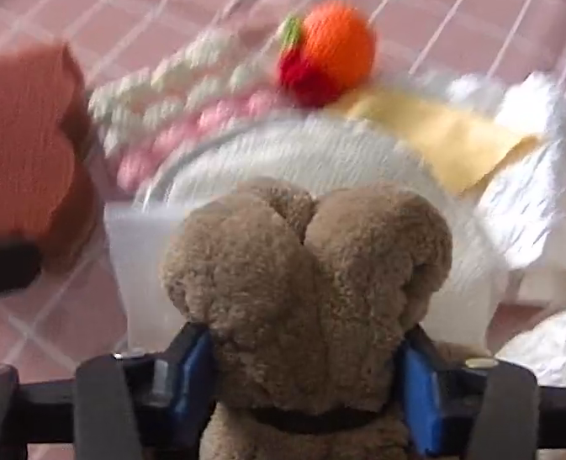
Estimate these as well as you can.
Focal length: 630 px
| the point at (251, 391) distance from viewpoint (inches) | 5.2 |
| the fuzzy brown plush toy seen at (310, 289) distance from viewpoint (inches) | 5.2 |
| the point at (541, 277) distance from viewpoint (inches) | 9.4 |
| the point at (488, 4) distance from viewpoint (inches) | 14.2 |
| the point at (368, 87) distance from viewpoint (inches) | 12.2 |
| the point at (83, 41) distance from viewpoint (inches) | 14.0 |
